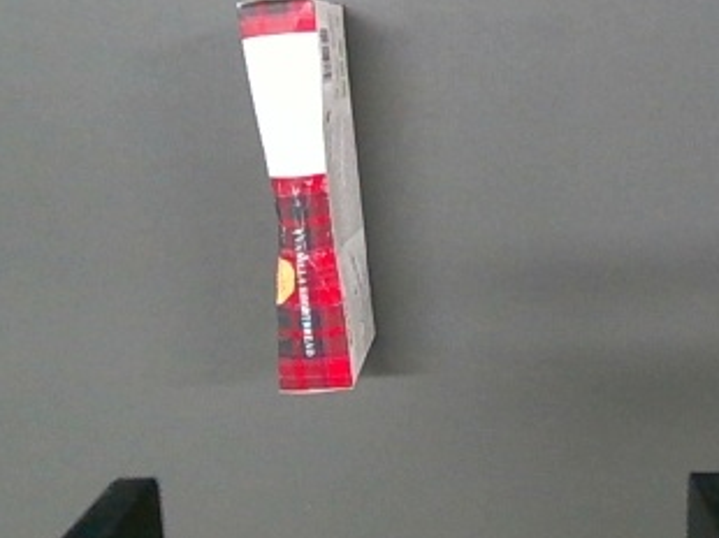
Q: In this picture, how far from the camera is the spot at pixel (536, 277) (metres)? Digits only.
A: 0.546
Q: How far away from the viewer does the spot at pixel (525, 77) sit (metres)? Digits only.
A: 0.515
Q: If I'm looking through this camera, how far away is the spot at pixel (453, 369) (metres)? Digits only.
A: 0.569
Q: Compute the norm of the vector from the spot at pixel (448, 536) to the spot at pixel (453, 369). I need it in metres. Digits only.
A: 0.116
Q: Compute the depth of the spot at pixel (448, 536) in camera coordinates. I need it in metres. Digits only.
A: 0.600
